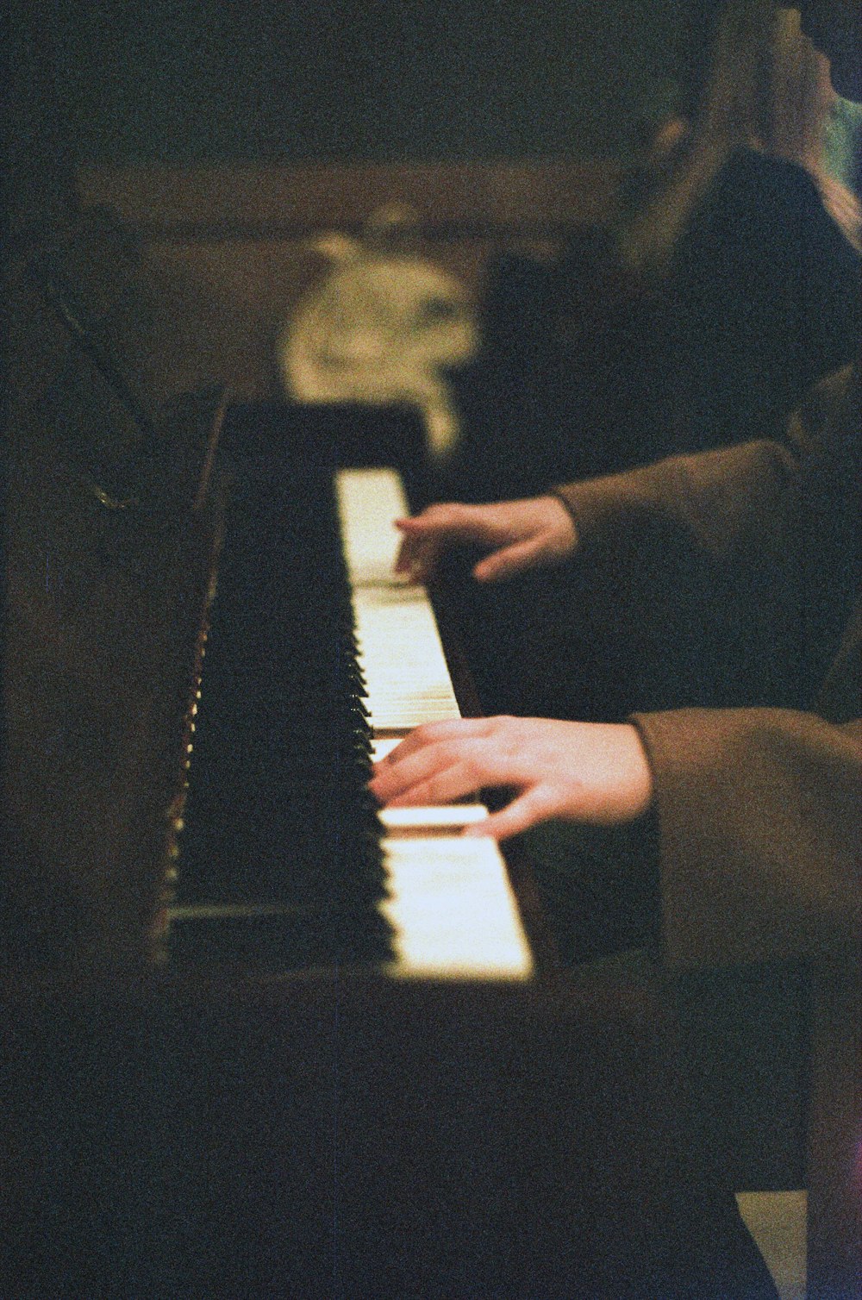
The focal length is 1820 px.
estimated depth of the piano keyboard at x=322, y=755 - 131.1 cm
